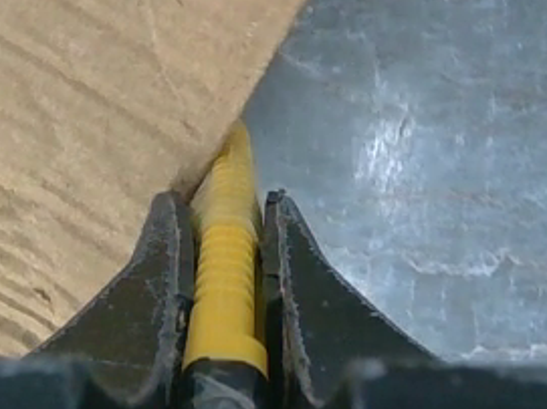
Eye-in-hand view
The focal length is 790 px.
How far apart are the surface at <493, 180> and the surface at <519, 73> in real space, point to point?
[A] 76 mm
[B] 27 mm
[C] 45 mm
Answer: [C]
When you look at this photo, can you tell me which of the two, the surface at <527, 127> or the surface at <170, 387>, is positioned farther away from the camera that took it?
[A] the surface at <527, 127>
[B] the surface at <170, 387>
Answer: [A]
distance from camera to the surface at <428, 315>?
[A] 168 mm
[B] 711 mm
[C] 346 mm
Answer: [C]
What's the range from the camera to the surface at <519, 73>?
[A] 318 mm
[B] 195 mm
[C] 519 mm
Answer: [A]
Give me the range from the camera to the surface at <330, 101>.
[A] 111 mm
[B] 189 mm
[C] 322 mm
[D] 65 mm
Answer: [C]
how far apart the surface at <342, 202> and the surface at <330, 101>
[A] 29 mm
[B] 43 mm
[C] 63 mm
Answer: [B]
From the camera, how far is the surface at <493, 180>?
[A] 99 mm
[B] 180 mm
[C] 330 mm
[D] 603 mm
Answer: [C]
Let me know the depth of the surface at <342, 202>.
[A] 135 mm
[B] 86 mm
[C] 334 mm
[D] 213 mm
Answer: [C]
